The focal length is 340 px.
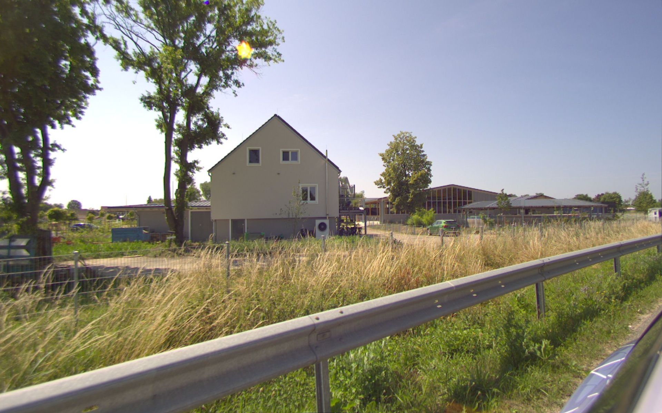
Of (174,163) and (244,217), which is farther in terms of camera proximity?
(244,217)

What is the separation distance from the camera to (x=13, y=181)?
1762 cm

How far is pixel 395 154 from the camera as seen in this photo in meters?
56.5

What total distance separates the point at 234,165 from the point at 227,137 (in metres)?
6.38

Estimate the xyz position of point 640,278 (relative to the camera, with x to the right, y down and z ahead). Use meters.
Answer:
(6.26, 1.40, 7.02)

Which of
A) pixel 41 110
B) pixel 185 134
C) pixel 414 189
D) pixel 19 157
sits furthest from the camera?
pixel 414 189

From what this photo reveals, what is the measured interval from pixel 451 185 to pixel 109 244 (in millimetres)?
61899

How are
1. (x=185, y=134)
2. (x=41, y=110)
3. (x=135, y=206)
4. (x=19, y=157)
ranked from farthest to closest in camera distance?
(x=135, y=206), (x=185, y=134), (x=19, y=157), (x=41, y=110)

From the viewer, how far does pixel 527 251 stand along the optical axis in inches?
390

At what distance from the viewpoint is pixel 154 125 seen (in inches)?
852

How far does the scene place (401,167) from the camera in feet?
179

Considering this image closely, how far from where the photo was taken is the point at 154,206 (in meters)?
28.4

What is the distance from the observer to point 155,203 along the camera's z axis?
3003cm

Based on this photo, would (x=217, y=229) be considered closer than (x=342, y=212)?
Yes

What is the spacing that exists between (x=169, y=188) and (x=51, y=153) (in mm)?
6130

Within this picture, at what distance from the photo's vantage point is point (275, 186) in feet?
95.4

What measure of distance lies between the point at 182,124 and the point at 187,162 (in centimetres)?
281

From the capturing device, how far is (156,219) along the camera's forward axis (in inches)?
1145

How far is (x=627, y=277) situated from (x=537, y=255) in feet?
11.4

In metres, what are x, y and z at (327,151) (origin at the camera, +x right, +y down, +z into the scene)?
(-0.34, -4.55, 29.28)

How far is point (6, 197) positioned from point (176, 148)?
891 cm

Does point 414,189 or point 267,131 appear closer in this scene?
point 267,131

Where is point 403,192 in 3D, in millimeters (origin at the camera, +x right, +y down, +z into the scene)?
(11257, -2209, 53471)
